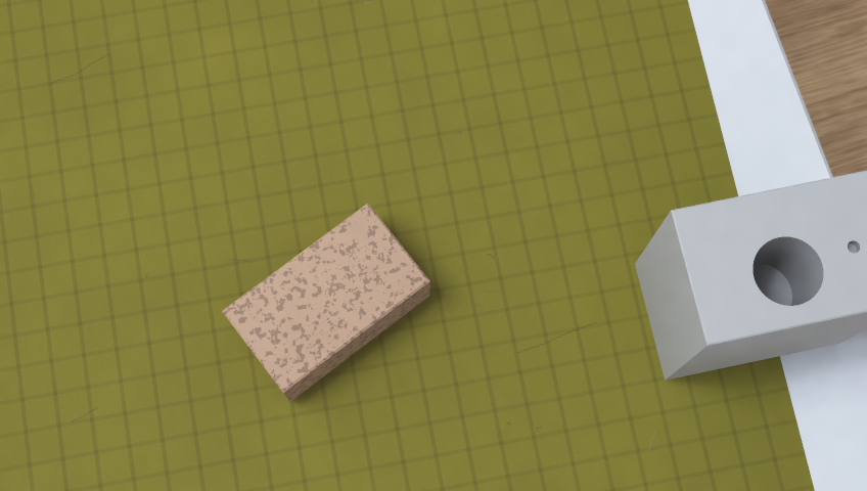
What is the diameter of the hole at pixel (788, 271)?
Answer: 0.9 inches
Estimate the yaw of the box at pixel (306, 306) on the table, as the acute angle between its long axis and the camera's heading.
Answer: 50°
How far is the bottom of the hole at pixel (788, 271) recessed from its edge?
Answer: 1.4 inches
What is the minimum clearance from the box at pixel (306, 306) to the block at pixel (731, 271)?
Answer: 3.1 inches
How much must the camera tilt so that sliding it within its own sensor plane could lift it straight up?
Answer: 76°
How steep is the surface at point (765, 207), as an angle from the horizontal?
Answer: 0°
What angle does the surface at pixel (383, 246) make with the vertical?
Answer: 90°
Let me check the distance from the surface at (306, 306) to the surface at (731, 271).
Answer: 5.8 inches
